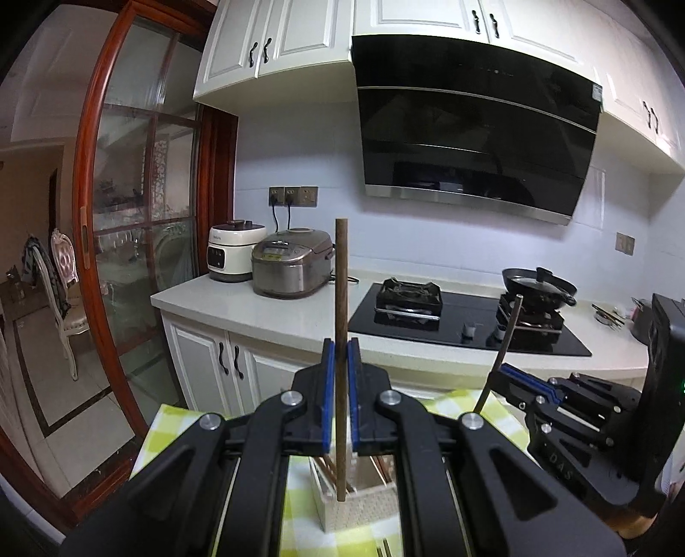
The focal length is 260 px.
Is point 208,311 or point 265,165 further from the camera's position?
point 265,165

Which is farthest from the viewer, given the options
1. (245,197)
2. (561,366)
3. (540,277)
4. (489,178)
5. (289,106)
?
(245,197)

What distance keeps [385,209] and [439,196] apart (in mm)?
253

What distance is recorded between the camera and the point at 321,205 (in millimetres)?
1188

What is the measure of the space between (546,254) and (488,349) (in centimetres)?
71.7

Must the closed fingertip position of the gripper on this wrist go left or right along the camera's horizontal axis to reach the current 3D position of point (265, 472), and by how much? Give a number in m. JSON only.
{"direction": "left", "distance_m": 0.017}

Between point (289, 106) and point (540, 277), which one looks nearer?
point (540, 277)

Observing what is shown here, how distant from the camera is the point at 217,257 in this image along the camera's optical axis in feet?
3.329

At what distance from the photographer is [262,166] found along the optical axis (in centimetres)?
121.8

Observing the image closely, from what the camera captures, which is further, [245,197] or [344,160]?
[245,197]

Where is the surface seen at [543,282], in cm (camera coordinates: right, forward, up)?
(69.7, 71.7, -0.2)

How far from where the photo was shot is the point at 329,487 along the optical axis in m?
0.234

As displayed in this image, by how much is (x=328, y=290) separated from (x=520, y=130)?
94.6 centimetres

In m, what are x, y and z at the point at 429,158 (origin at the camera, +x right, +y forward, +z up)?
(0.318, 0.842, 0.446)

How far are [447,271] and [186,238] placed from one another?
1313 millimetres

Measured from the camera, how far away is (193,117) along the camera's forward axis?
3.343 ft

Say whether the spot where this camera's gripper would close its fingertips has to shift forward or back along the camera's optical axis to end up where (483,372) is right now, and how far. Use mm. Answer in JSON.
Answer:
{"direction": "forward", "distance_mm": 427}

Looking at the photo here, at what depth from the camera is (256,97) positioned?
0.934 m

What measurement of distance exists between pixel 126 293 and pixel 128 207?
36.8 cm

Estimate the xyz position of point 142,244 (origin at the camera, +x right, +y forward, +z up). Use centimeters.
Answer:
(-88.5, 92.4, 16.5)

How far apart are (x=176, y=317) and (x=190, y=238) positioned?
0.585 metres

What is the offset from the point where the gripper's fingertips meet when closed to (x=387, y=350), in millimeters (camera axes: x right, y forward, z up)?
(113, 492, -132)

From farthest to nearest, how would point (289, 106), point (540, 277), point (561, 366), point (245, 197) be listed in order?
1. point (245, 197)
2. point (289, 106)
3. point (540, 277)
4. point (561, 366)

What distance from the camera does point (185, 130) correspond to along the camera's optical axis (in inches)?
39.41

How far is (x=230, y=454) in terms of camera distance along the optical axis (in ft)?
0.201

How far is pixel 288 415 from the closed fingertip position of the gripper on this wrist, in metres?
0.061

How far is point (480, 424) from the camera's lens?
0.203 ft
